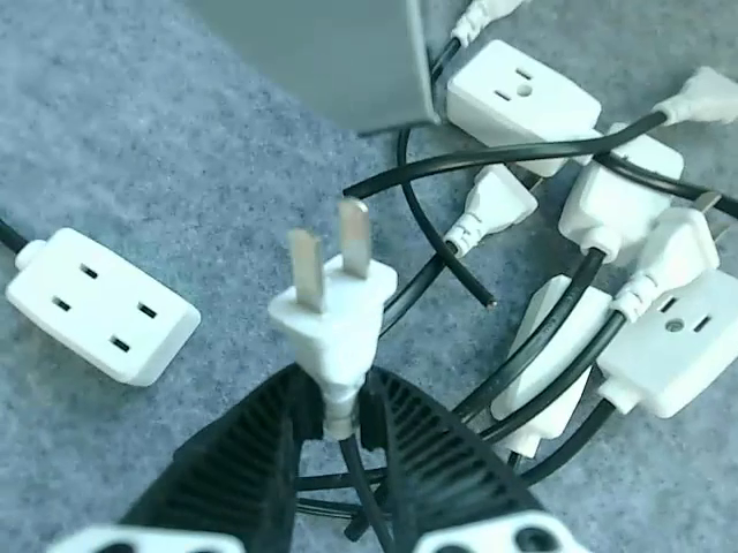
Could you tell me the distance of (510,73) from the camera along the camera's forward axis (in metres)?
0.196

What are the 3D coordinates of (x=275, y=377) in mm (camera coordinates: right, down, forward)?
(-23, 22, 114)

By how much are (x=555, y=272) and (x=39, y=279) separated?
175mm

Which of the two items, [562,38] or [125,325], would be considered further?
[562,38]

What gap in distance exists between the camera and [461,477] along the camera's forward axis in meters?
0.089

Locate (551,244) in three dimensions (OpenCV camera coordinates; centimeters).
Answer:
(6.6, -1.2, 20.0)

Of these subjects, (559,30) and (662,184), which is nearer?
(662,184)

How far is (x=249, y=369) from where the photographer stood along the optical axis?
0.177m

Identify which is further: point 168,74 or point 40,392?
point 168,74

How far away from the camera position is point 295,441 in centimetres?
10.4

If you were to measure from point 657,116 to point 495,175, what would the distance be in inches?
2.66

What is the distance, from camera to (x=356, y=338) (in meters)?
0.107

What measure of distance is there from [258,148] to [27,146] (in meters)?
0.081

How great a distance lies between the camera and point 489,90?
0.194 metres

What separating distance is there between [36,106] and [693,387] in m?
0.248

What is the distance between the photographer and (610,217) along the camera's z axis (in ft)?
0.591

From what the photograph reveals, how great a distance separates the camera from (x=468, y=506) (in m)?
0.083

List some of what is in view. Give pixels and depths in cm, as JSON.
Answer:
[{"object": "white two-prong plug", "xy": [332, 309], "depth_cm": 10.3}]
